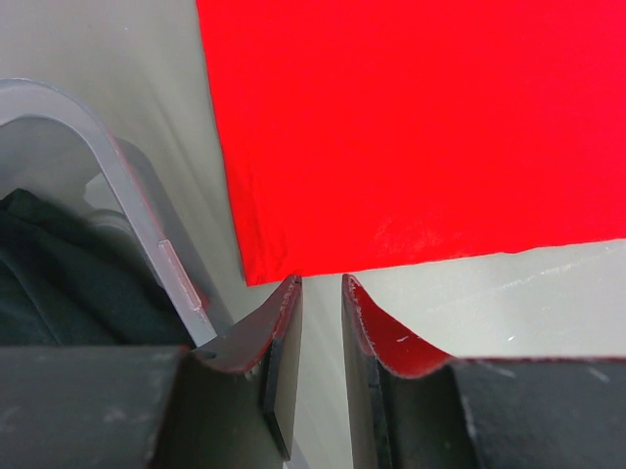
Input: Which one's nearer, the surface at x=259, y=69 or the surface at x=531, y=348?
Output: That's the surface at x=259, y=69.
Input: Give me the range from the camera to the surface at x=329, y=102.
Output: I'd say 24.0 cm.
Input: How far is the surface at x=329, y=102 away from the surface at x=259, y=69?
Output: About 4.7 cm apart.
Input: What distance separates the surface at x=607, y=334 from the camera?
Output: I'd say 27.3 cm.
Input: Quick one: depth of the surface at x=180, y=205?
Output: Approximately 26.1 cm.
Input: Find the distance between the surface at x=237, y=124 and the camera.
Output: Maybe 24.5 cm.
